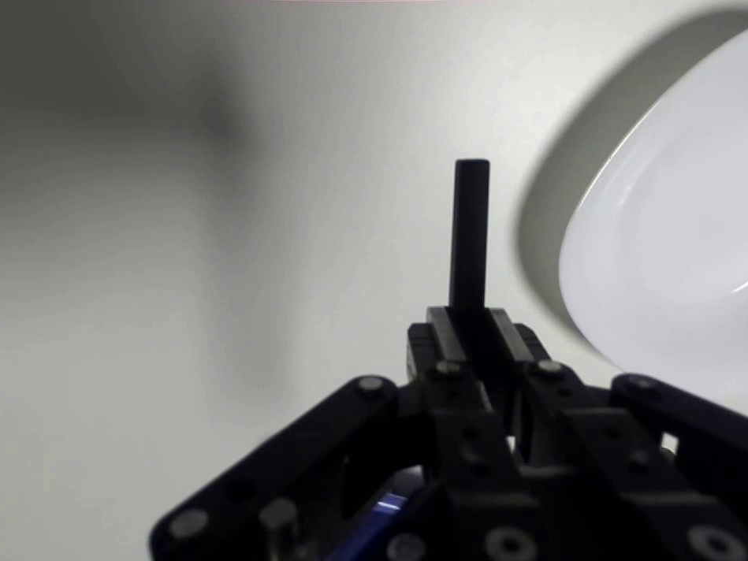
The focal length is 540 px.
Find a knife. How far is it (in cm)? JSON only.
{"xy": [469, 232], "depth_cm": 16.3}
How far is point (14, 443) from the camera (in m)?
0.370
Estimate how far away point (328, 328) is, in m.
0.351
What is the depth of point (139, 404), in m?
0.364
